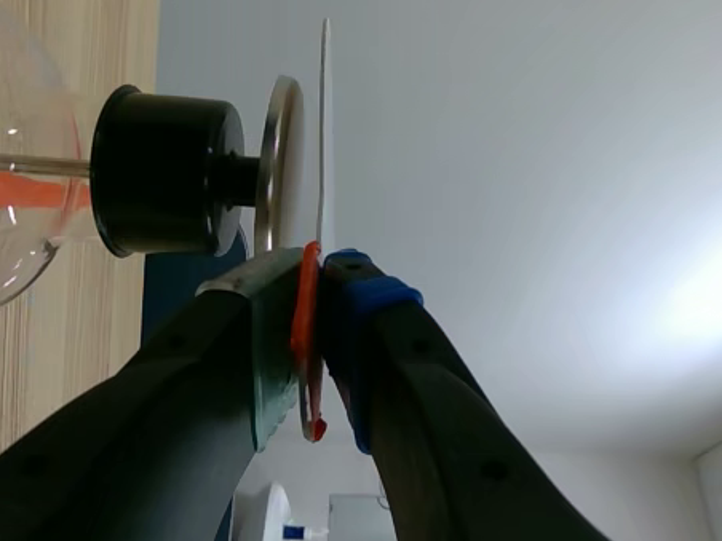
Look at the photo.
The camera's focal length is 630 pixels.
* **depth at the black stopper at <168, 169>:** 132 millimeters
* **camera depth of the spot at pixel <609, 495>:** 2738 millimeters
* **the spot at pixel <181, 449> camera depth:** 79 millimeters
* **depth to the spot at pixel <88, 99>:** 393 millimeters
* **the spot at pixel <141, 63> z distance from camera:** 480 millimeters
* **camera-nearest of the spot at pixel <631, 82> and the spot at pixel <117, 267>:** the spot at pixel <117, 267>
